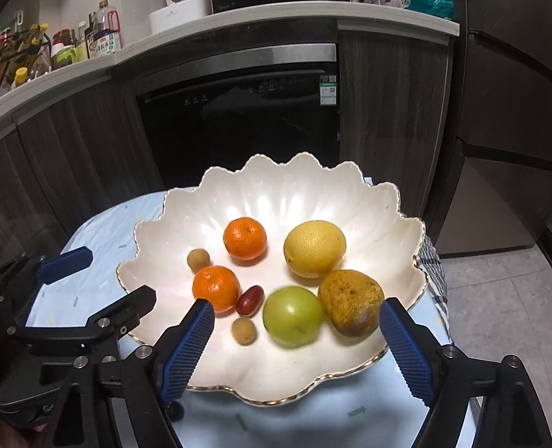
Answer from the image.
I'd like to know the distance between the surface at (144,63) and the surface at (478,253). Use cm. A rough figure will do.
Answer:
139 cm
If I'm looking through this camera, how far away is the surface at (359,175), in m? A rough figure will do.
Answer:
0.27 m
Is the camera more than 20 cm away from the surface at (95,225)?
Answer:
yes
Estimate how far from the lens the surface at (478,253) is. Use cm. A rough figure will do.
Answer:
78 cm
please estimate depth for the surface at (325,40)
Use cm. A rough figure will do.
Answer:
48 cm
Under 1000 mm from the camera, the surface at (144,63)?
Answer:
yes
